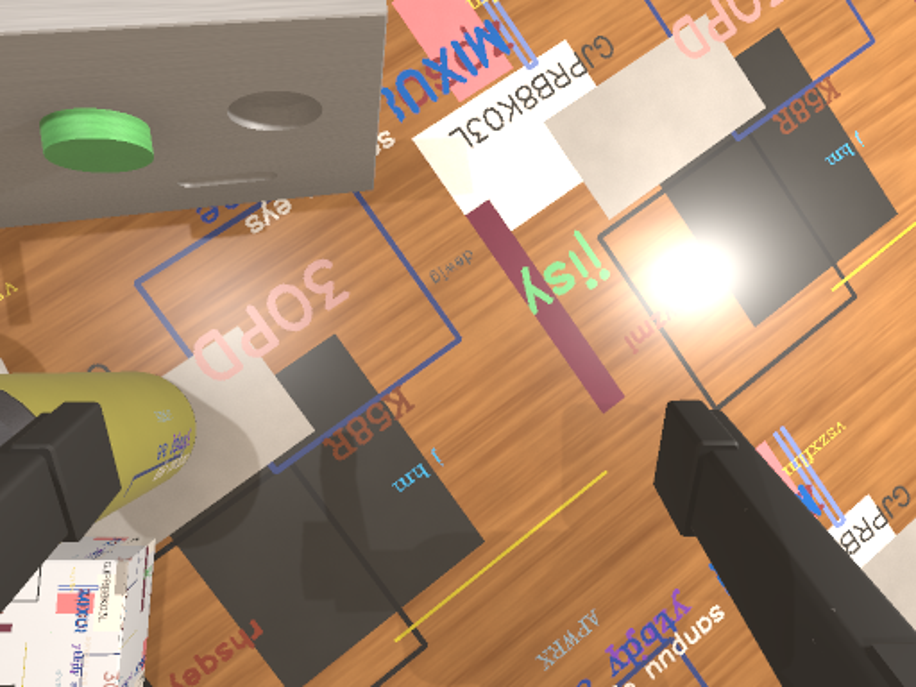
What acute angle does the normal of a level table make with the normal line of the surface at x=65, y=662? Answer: 0°.
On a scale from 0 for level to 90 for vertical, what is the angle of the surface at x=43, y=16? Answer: 0°.
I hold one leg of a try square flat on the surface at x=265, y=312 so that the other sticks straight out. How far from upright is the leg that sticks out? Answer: 0°.
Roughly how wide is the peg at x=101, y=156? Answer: 29 millimeters.
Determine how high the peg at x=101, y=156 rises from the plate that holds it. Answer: 9 millimeters.
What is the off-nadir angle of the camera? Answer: 10°.
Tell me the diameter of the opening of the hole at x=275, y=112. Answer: 29 millimeters.
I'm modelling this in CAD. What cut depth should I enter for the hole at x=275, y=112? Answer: 8 millimeters.
